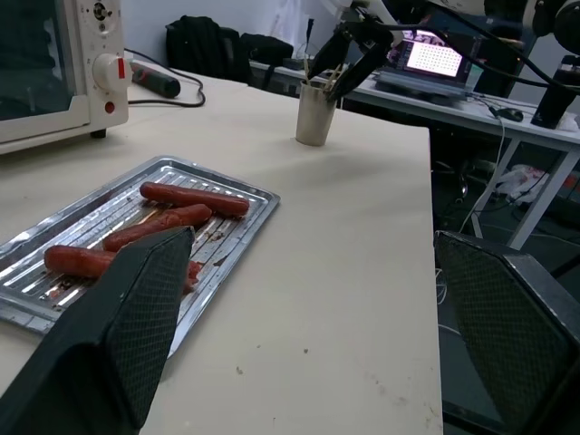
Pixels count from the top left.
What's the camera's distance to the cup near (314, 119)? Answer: 51.3 centimetres.
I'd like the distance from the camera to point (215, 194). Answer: 31.8 centimetres.
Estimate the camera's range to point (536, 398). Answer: 6.3 centimetres.
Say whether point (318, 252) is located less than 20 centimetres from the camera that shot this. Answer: No.
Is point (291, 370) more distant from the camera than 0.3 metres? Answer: No.
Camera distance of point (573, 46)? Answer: 34.4 centimetres.
